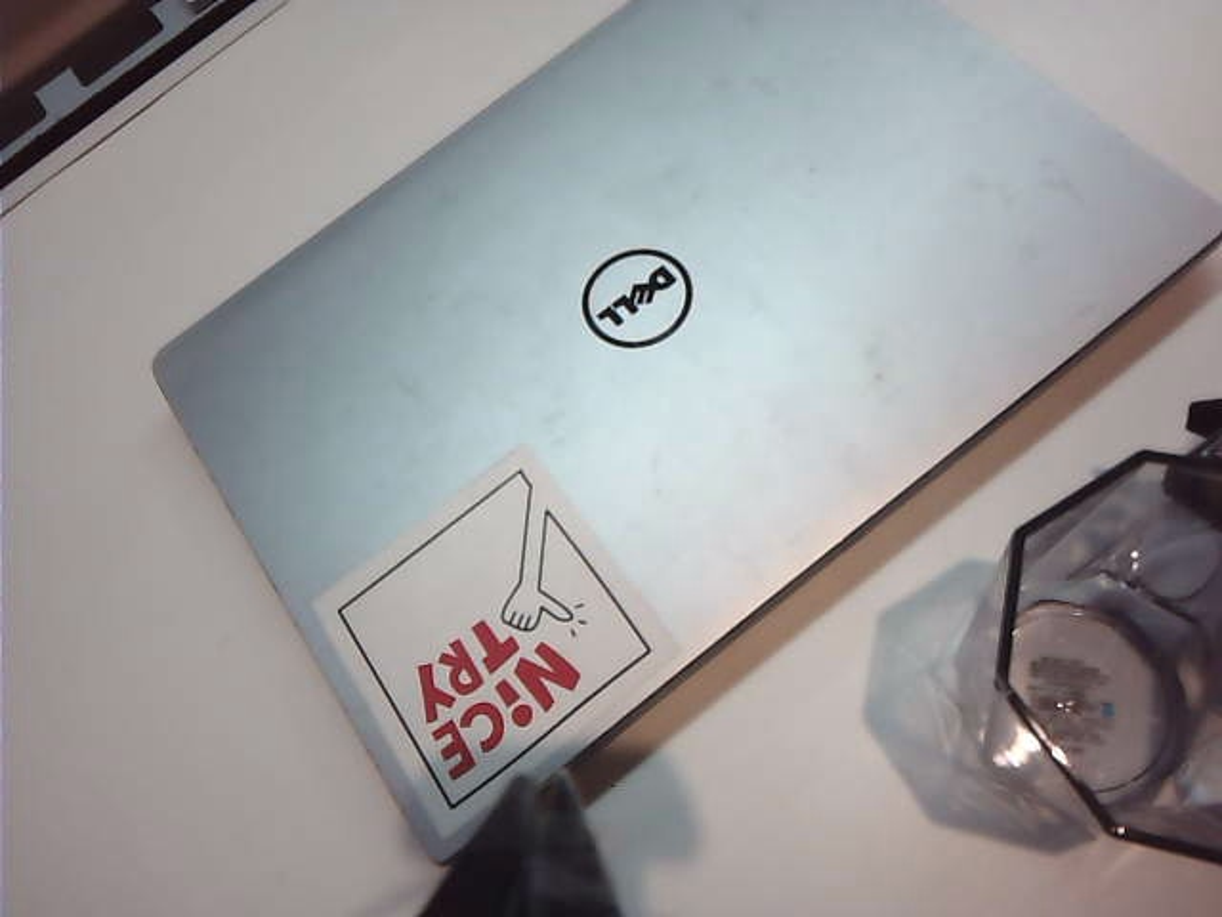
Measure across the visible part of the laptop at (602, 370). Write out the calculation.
Real span ≈ 32.0 cm
Edges: (290, 614), (1006, 57)
Span in pixels = √((1006 - 290)² + (614 - 57)²) = 907 px
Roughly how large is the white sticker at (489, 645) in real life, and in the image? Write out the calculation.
Real span ≈ 9.1 cm
Edges: (376, 731), (608, 556)
Span in pixels = √((608 - 376)² + (731 - 556)²) = 291 px
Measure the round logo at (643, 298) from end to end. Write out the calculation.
Real span ≈ 4.0 cm
Edges: (583, 298), (692, 298)
Span in pixels = 692 - 583 = 109 px
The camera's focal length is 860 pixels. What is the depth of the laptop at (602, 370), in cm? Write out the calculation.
Distance = focal length × real span / span in pixels = 860 × 32.0 / 907 = 30.3 cm
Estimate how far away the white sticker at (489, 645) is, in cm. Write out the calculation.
Distance = focal length × real span / span in pixels = 860 × 9.1 / 291 = 26.9 cm
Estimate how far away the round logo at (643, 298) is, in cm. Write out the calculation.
Distance = focal length × real span / span in pixels = 860 × 4.0 / 109 = 31.6 cm
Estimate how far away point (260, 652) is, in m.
0.313
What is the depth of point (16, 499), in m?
0.357
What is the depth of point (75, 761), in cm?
31.3
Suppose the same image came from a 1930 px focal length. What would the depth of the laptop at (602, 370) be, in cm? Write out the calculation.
Distance = focal length × real span / span in pixels = 1930 × 32.0 / 907 = 68.1 cm
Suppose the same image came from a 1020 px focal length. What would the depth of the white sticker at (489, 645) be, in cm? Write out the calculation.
Distance = focal length × real span / span in pixels = 1020 × 9.1 / 291 = 31.9 cm
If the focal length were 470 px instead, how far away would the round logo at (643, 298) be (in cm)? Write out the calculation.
Distance = focal length × real span / span in pixels = 470 × 4.0 / 109 = 17.2 cm
